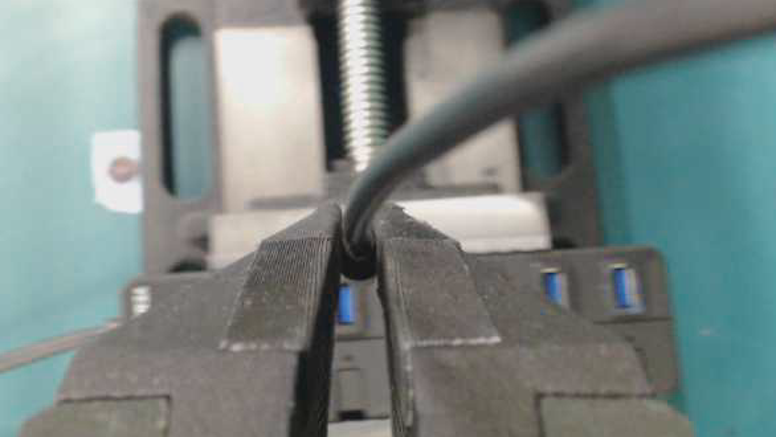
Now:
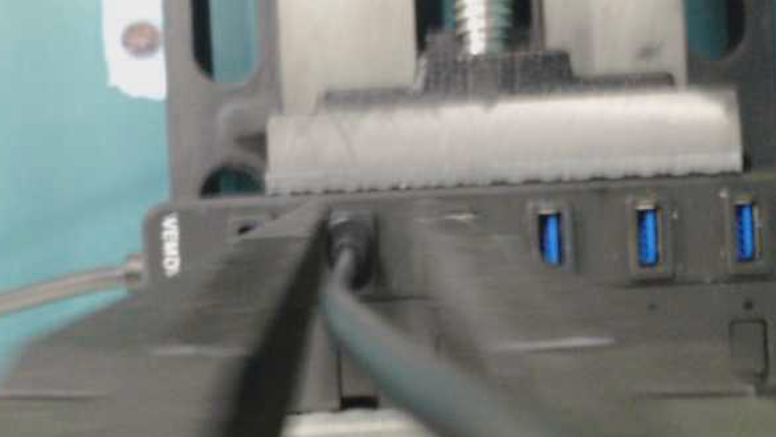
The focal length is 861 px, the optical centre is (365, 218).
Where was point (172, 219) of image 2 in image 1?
[145, 288]
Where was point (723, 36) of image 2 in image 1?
[555, 162]
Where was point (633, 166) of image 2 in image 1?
[473, 246]
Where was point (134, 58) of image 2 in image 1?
[116, 184]
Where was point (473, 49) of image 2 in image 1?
[359, 167]
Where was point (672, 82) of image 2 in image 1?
[497, 190]
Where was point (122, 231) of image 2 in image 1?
[101, 315]
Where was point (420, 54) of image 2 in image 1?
[327, 176]
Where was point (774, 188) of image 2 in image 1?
[571, 261]
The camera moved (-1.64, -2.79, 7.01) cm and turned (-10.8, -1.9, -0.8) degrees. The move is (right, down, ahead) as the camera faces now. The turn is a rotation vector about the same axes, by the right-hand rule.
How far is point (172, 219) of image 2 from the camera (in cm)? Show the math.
Same point in image 1: (145, 288)
Lens distortion: small
Without the rotation = (145, 288) rotated by (10.8, 1.9, 0.8) degrees = (175, 122)
Disparity in y = 122 − 219 = -97 px
Pixels from centre = 122 − 218 = -96 px
Depth = (focal length × move down − pixels from centre × move ahead) / disparity = (861 × (-2.79) − (-96) × 7.01) / (-97) = (-2402.19 − (-672.96)) / (-97) = -1729.23 / (-97) = 17.8 cm
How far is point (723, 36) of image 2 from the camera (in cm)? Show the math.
Same point in image 1: (555, 162)
Lens distortion: small
Without the rotation = (555, 162) rotated by (10.8, 1.9, 0.8) degrees = (594, -3)
Disparity in x = 594 − 723 = -129 px
Pixels from centre = 594 − 365 = 229 px
Depth = (focal length × move right − pixels from centre × move ahead) / disparity = (861 × (-1.64) − 229 × 7.01) / (-129) = (-1412.04 − 1605.29) / (-129) = -3017.33 / (-129) = 23.4 cm
